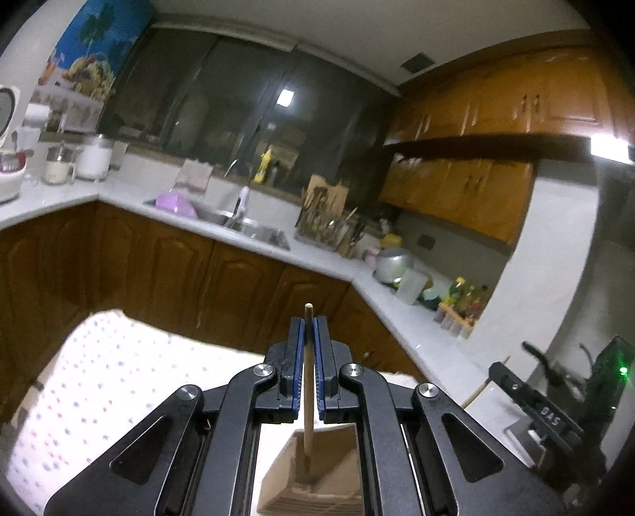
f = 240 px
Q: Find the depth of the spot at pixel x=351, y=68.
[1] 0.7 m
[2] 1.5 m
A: [2] 1.5 m
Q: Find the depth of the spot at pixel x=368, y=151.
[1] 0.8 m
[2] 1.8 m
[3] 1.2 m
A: [2] 1.8 m
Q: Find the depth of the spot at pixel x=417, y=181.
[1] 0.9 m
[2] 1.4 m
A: [2] 1.4 m
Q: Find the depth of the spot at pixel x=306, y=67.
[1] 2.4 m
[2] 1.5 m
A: [2] 1.5 m
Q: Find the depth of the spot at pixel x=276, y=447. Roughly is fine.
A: 0.3 m
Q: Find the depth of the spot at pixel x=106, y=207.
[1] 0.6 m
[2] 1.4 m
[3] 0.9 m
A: [3] 0.9 m
